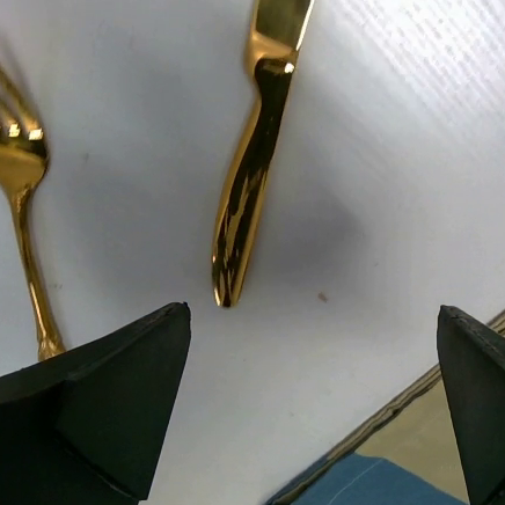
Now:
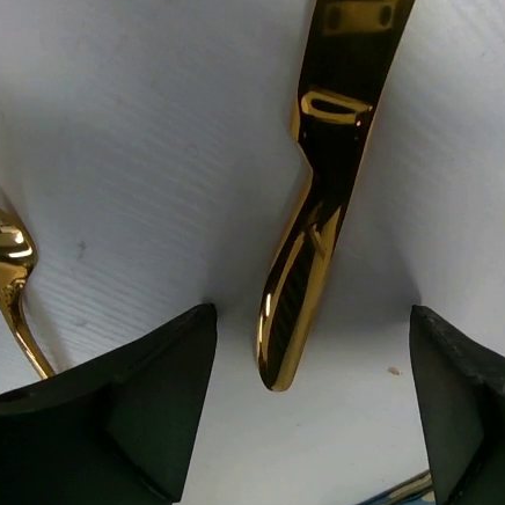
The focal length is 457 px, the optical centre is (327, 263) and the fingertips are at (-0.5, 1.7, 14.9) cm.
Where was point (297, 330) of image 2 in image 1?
[246, 243]
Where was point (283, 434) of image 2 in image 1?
[229, 370]
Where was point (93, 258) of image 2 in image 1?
[93, 169]
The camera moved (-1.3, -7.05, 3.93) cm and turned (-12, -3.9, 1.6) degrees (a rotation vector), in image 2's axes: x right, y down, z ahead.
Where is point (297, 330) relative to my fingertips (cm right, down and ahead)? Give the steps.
In image 1: (246, 243)
Lens distortion: small
With the camera's turn undone = (246, 243) rotated by (12, 3.9, -1.6) degrees = (274, 147)
Shift in y = 147 − 330 = -183 px
Pixels from centre = 147 − 263 = -116 px
Depth = (focal length × move down − pixels from centre × move ahead) / shift = (457 × (-7.05) − (-116) × 3.93) / (-183) = (-3221.85 − (-455.88)) / (-183) = -2765.97 / (-183) = 15.1 cm
Right of the camera = (x − centre x) × depth / focal length = (297 − 327) × 15.1 / 457 = -1.0 cm
Down from the camera = (y − centre y) × depth / focal length = (330 − 263) × 15.1 / 457 = 2.2 cm
From the fingertips = (right, down, depth) − fingertips = (-1.0, 2.2, 15.1) − (-0.5, 1.7, 14.9) = (-0.5, 0.5, 0.2) cm
Between the fingers? yes
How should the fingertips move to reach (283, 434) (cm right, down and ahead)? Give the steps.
In image 1: (229, 370)
Lens distortion: small
With the camera's turn undone = (229, 370) rotated by (12, 3.9, -1.6) degrees = (265, 274)
Shift in y = 274 − 434 = -160 px
Pixels from centre = 274 − 263 = 11 px
Depth = (focal length × move down − pixels from centre × move ahead) / shift = (457 × (-7.05) − 11 × 3.93) / (-160) = (-3221.85 − 43.23) / (-160) = -3265.08 / (-160) = 20.4 cm
Right of the camera = (x − centre x) × depth / focal length = (283 − 327) × 20.4 / 457 = -2.0 cm
Down from the camera = (y − centre y) × depth / focal length = (434 − 263) × 20.4 / 457 = 7.6 cm
From the fingertips = (right, down, depth) − fingertips = (-2.0, 7.6, 20.4) − (-0.5, 1.7, 14.9) = (-1.5, 5.9, 5.5) cm
Between the fingers? no
